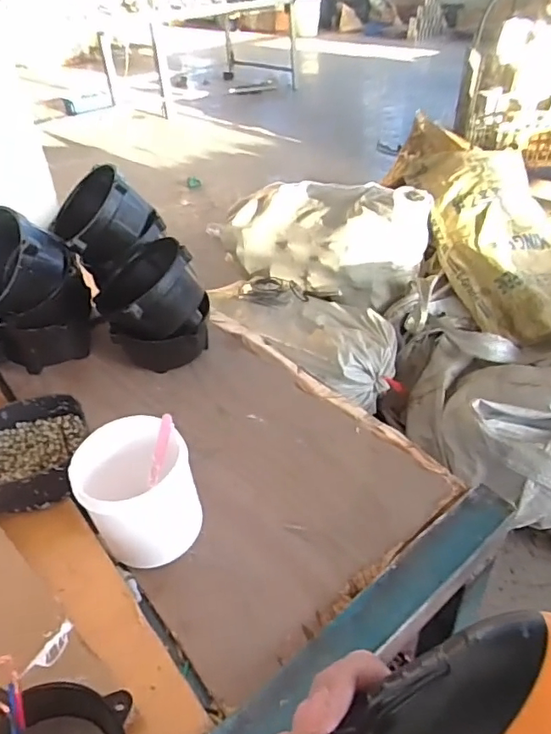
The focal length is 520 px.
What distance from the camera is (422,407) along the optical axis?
1490 mm

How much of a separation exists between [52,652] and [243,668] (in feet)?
0.490

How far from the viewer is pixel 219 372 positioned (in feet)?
2.236

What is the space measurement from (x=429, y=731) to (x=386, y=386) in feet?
4.161

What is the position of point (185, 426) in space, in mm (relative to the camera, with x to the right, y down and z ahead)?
(-108, 71, 625)

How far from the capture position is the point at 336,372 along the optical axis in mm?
1388

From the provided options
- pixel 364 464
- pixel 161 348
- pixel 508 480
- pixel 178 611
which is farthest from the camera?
pixel 508 480

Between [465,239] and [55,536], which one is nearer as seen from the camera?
[55,536]

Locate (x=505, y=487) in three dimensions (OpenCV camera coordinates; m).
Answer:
(0.545, 0.286, 1.242)

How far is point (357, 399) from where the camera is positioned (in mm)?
1434

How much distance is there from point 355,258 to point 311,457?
1.167 m

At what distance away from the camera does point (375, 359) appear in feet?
4.692

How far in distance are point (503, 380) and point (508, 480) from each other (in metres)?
0.297

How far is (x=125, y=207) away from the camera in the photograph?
67.4 cm

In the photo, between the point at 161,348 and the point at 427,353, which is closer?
the point at 161,348

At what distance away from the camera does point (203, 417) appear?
2.068 ft

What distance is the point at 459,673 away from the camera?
0.607 ft

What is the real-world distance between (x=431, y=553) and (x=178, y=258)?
0.410 m

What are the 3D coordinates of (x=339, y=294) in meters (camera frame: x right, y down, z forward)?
(0.207, -0.235, 1.700)

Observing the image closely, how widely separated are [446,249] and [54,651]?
1.512 meters

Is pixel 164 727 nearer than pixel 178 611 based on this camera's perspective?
Yes

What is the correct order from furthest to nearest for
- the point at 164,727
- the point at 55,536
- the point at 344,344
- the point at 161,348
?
the point at 344,344
the point at 161,348
the point at 55,536
the point at 164,727

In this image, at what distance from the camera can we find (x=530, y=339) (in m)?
1.505
